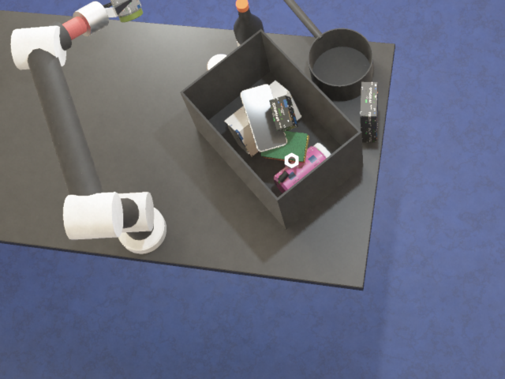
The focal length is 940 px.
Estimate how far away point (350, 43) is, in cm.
253.6
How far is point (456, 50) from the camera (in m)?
3.547
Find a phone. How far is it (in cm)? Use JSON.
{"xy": [262, 118], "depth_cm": 234.4}
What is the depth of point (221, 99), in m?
2.497
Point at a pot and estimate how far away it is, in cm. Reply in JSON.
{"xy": [337, 59], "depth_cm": 255.2}
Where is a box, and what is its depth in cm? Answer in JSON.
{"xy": [283, 113], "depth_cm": 228.0}
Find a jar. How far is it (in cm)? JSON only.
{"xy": [129, 10], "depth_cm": 237.6}
